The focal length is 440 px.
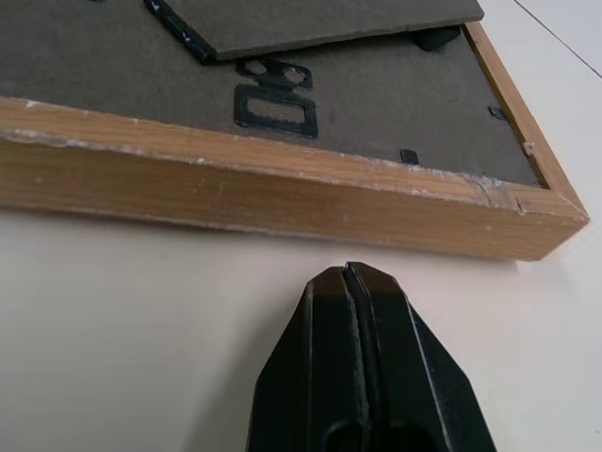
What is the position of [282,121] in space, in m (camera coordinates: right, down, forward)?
(-0.004, -0.025, 0.107)

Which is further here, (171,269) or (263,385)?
(171,269)

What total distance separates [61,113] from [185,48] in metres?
0.04

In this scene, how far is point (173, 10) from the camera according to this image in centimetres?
11.2

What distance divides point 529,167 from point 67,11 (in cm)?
13.0

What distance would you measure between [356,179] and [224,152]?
0.092 feet

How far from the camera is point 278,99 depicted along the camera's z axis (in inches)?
4.37

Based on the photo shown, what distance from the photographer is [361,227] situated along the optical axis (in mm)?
103

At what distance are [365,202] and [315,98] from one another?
0.04 metres

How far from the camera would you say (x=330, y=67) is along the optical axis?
0.13 metres

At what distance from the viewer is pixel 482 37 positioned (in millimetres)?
176

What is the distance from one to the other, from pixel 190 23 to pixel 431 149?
71mm

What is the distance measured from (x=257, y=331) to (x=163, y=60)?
6.7cm

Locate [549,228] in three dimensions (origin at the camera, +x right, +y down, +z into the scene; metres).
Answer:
(0.068, 0.001, 0.118)

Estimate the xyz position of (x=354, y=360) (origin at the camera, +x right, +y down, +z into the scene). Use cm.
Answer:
(0.8, 2.0, 6.3)

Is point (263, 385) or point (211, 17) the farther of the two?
point (211, 17)

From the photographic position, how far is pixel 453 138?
0.425 feet

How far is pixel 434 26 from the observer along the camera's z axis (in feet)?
0.49

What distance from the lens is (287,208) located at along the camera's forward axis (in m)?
0.09

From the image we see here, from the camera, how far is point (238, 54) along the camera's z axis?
11.1 centimetres

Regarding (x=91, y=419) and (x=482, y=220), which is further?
(x=482, y=220)
